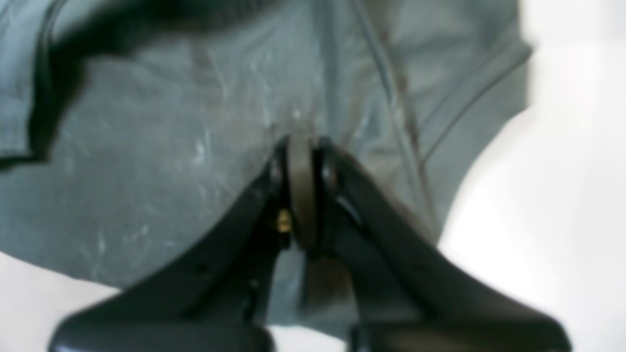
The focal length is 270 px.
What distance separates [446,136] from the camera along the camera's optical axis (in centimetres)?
10.5

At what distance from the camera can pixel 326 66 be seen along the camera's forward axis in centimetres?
11.1

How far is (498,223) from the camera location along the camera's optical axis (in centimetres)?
11.5

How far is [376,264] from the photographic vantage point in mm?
68

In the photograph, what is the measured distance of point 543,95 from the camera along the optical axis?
0.111 meters

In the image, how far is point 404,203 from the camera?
0.108m

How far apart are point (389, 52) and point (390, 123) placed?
2.8 cm

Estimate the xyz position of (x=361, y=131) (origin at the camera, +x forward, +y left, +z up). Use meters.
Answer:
(0.110, -0.019, 0.018)

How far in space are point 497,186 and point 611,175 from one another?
0.152 feet

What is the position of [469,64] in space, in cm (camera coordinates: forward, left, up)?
(10.5, -6.1, 4.4)

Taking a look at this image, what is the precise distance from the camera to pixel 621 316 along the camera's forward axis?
0.113 m

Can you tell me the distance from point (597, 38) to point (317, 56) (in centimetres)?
11.6

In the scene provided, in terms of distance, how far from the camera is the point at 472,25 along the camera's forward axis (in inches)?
4.31

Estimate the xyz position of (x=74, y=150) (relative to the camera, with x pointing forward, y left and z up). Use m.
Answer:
(0.121, 0.109, 0.012)

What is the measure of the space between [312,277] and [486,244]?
7.7 centimetres

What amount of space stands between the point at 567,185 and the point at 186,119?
0.538 feet

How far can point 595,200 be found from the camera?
111 millimetres

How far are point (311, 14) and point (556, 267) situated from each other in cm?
14.9
